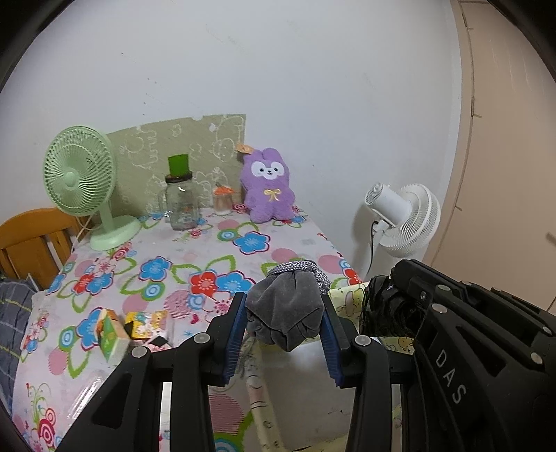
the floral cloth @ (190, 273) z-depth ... 0.37 m
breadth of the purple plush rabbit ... 0.12 m
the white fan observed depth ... 0.63 m
